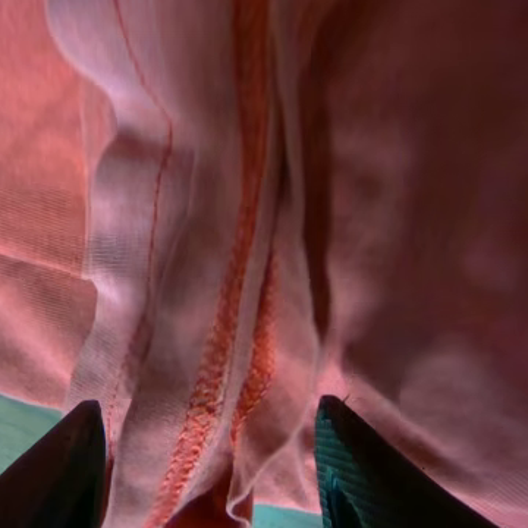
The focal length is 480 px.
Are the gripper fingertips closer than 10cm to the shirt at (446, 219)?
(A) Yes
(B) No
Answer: A
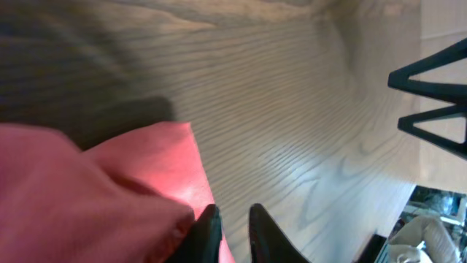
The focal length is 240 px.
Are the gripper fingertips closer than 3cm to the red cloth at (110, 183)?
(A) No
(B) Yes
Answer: A
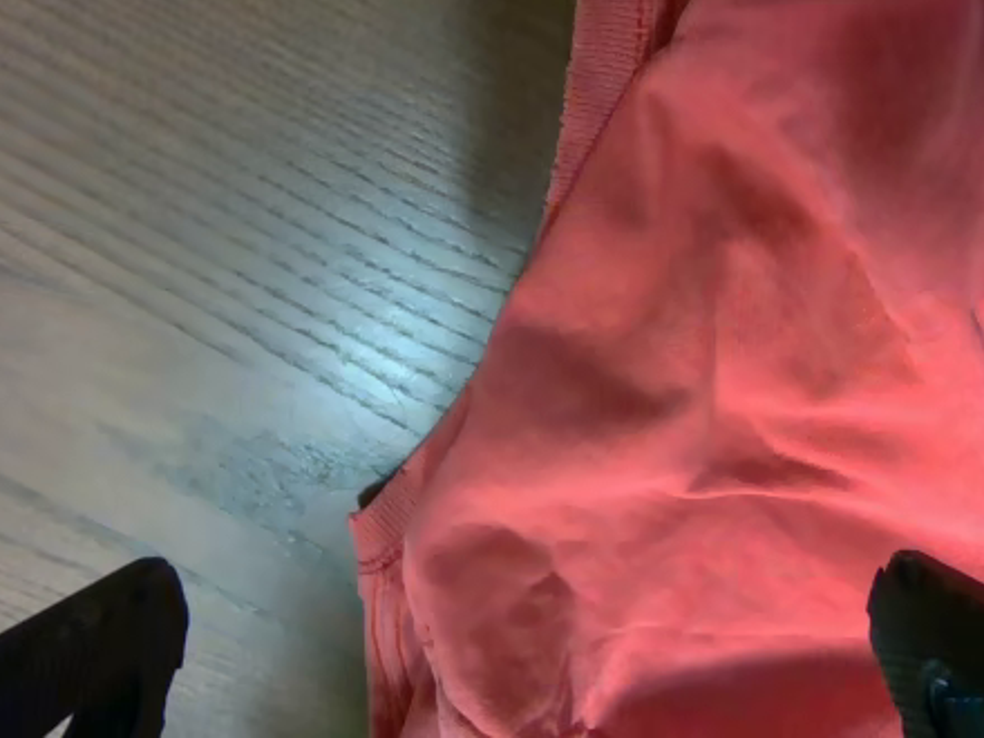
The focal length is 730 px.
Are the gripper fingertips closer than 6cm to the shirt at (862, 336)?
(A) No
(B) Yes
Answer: A
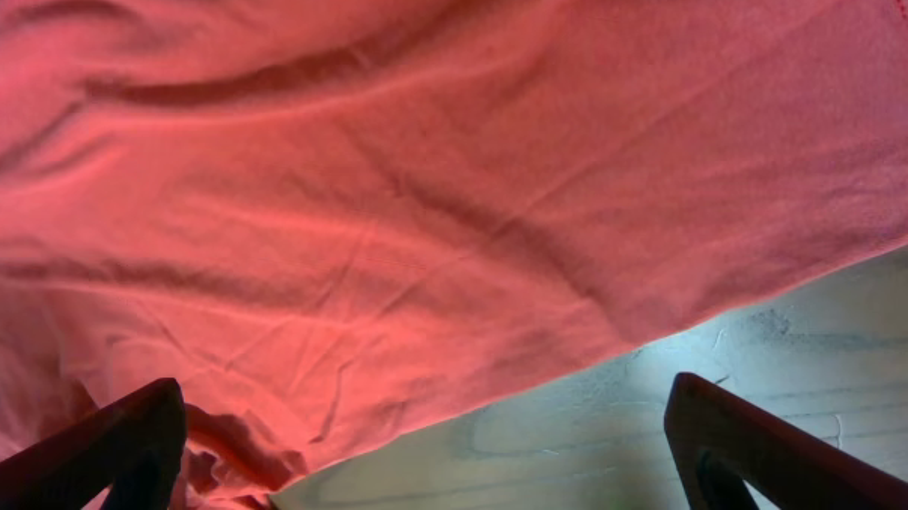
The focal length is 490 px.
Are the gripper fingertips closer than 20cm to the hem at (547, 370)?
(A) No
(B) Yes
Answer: B
